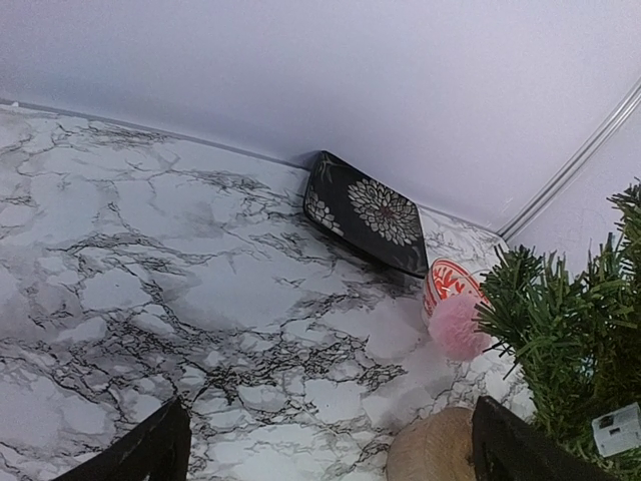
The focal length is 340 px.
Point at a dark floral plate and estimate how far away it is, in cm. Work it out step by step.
Location: (348, 204)
Endpoints: (309, 180), (425, 250)
Size in the image = sqrt((425 - 309)**2 + (250 - 180)**2) = 135 px
Real size ~ 19.6 cm
Depth = focal length * real size / size in the image = 340 * 19.6 / 135 = 49.4 cm
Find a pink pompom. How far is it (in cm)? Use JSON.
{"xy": [453, 328], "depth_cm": 32.9}
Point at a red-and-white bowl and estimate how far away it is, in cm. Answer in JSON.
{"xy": [448, 280], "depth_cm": 43.3}
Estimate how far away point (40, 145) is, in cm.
26.9
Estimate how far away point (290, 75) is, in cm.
41.9
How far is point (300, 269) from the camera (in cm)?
36.1
